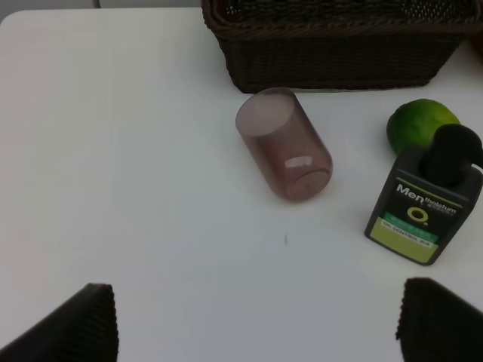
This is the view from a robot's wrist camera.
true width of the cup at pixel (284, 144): 0.063 metres.
